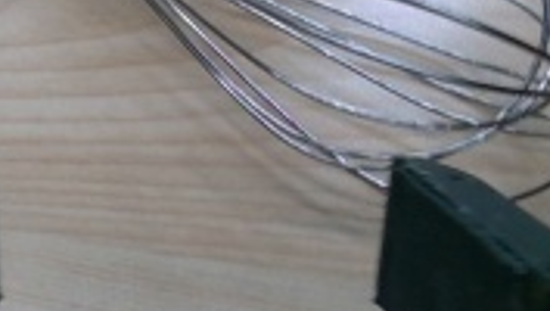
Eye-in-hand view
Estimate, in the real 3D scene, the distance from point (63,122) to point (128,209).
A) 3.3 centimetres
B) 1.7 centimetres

A

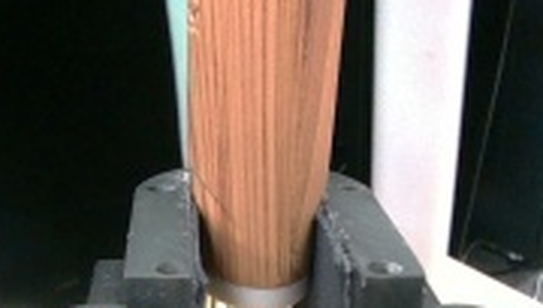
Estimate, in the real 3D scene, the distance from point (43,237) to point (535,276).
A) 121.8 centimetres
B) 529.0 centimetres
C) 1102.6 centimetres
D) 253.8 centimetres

A

